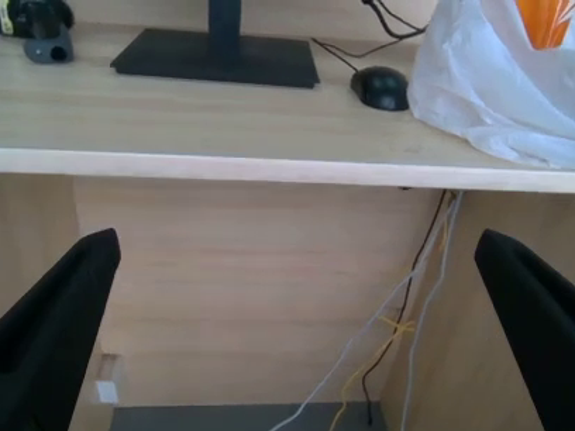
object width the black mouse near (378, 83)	6 cm
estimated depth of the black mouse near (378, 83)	46 cm
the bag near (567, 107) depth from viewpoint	35 cm
